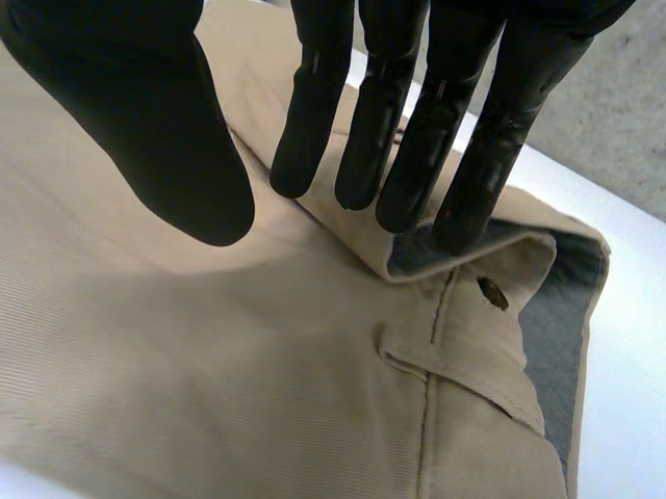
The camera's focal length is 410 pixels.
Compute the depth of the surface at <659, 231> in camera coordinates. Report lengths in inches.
roughly 17.2in
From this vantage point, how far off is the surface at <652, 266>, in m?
roughly 0.340m
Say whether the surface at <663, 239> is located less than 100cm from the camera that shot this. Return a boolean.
true
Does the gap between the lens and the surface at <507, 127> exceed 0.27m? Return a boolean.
false
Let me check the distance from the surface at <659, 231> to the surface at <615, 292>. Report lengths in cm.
roughly 23.1cm
